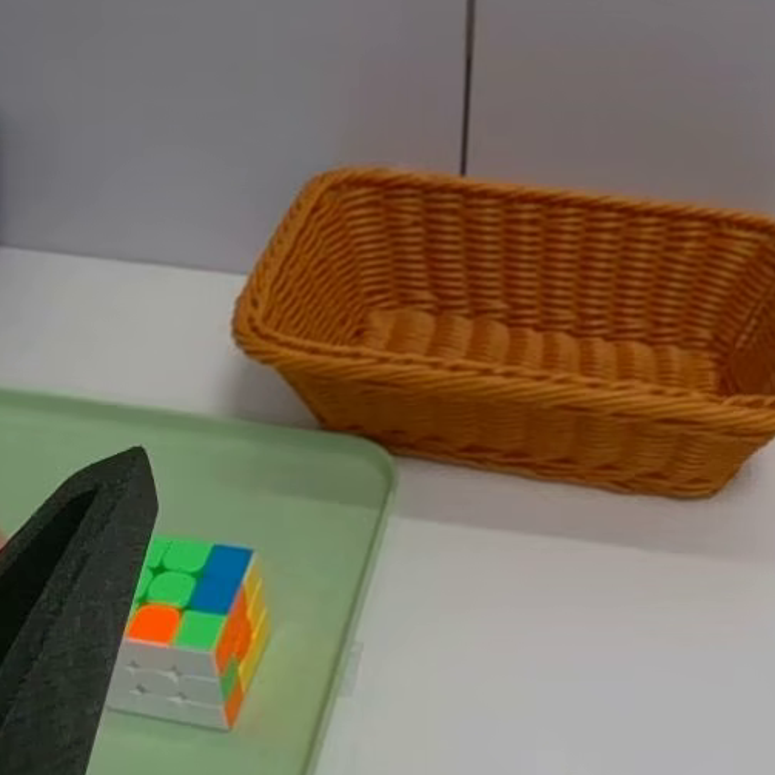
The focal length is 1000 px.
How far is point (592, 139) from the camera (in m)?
0.58
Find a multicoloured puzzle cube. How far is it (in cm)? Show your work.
Pixel: (194, 637)
Edges: (174, 720), (218, 544)
Span in pixels = √((218 - 174)² + (720 - 544)²) = 181 px
Physical span ≈ 7.6 cm
Depth = focal length · physical span / span in pixels = 1000 · 7.6 / 181 = 42.0 cm
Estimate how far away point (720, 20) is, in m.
0.52
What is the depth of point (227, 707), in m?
0.41
